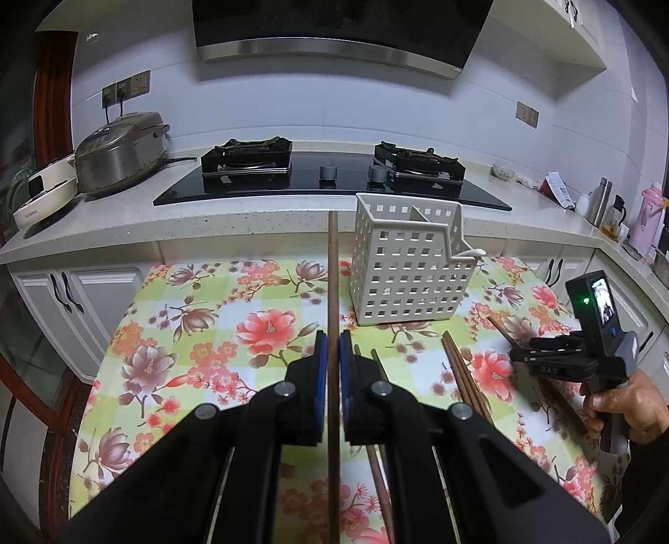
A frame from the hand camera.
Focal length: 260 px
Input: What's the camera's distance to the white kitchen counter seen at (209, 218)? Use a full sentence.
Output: The white kitchen counter seen at (209, 218) has a depth from the camera of 360 mm.
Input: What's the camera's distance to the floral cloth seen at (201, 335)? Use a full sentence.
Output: The floral cloth seen at (201, 335) has a depth from the camera of 292 mm.
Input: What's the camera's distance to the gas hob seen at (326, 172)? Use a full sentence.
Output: The gas hob seen at (326, 172) has a depth from the camera of 459 mm.
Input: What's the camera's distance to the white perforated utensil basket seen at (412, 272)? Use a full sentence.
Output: The white perforated utensil basket seen at (412, 272) has a depth from the camera of 280 mm.
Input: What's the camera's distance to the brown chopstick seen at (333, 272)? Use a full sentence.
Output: The brown chopstick seen at (333, 272) has a depth from the camera of 159 mm.
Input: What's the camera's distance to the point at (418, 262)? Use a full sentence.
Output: The point at (418, 262) has a depth from the camera of 273 mm.
